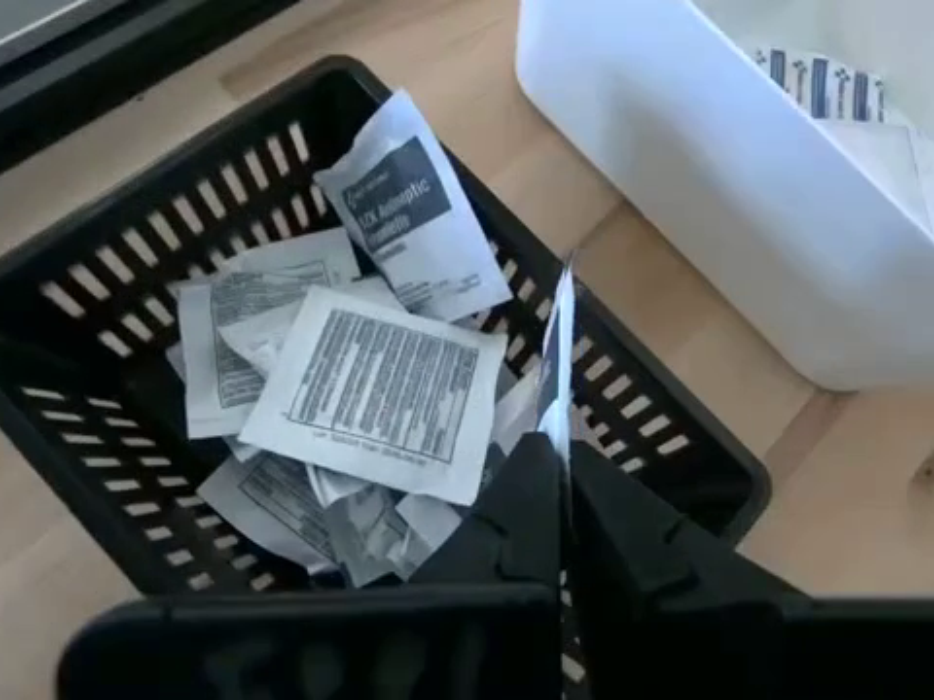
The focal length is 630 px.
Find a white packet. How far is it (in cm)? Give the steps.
Position in the image: (392, 185)
Edge pixels: (359, 133), (473, 311)
Apparent size = sqrt((473 - 359)**2 + (311 - 133)**2) = 211 px
Actual size ~ 5.5 cm
Distance = focal length * actual size / apparent size = 630 * 5.5 / 211 = 16.4 cm
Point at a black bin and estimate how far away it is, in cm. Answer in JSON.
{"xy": [49, 331], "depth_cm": 14.6}
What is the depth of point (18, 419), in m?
0.12
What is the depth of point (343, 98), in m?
0.16
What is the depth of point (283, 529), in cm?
16.4
